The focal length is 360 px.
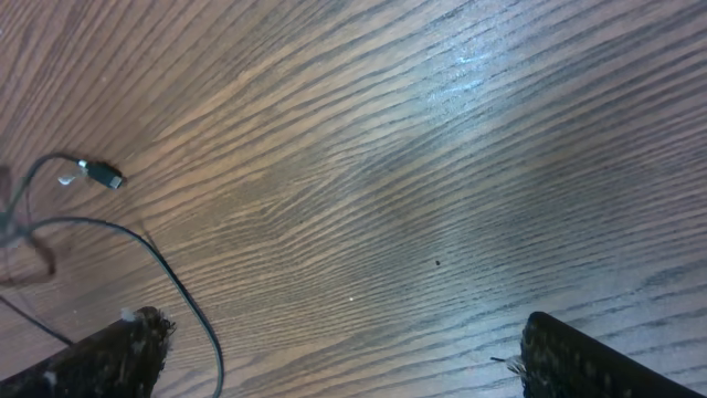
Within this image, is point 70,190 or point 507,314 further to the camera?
point 70,190

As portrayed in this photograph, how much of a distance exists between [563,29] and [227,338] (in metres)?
0.271

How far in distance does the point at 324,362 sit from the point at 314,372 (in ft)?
0.042

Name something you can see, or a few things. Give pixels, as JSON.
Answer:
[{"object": "cable strand", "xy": [166, 265]}]

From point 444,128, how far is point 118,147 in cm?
22.7

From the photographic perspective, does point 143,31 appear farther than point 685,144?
Yes

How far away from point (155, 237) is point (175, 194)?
44 mm

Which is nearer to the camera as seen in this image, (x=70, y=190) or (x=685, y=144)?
(x=685, y=144)

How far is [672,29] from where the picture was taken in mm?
128

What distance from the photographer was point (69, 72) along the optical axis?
25.4 cm

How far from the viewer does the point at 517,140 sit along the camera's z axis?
0.511 feet

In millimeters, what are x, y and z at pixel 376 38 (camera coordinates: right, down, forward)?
(12, -75, 168)

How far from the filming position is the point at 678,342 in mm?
151

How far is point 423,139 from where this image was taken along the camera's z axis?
0.171 metres

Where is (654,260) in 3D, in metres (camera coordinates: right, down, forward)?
(0.126, 0.026, 0.147)

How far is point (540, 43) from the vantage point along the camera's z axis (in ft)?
0.472

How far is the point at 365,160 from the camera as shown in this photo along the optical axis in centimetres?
18.5

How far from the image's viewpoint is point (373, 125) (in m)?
0.179
